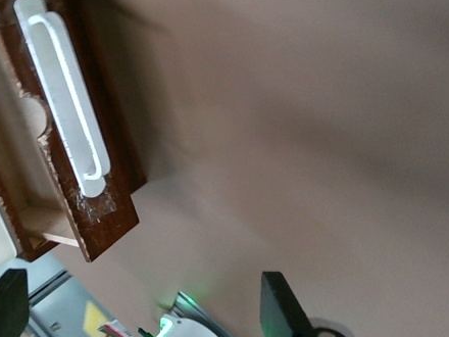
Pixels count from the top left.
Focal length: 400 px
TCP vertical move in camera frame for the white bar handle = up
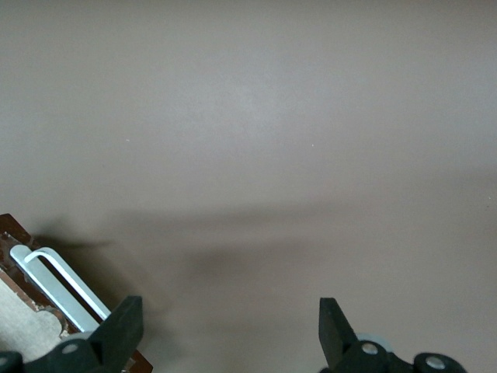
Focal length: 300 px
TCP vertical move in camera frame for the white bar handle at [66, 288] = down
